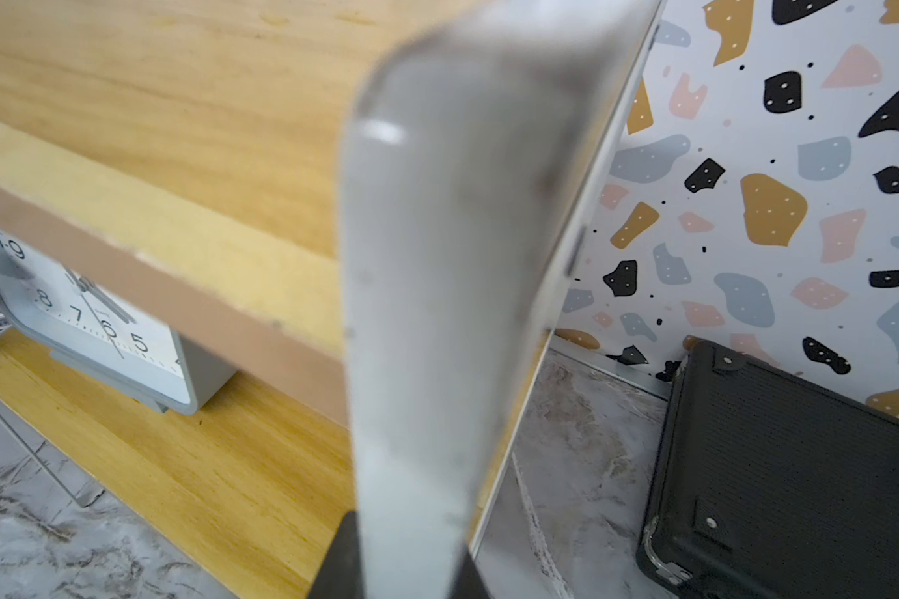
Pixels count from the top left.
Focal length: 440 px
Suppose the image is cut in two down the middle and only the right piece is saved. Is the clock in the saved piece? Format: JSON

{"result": "no"}

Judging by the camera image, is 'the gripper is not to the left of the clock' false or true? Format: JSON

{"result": "true"}

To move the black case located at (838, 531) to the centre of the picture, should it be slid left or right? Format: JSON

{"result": "left"}

